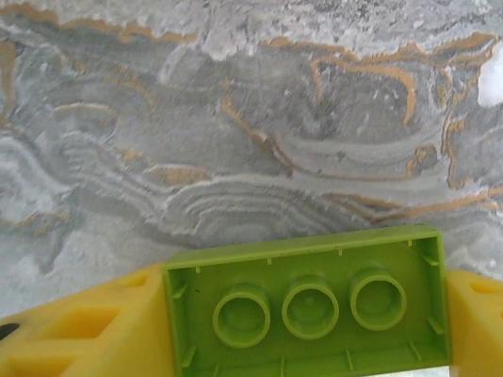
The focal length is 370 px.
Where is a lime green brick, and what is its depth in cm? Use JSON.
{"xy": [348, 303], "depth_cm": 8.8}
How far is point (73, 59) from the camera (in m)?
0.094
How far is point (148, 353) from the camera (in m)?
0.076
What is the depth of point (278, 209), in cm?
9.8
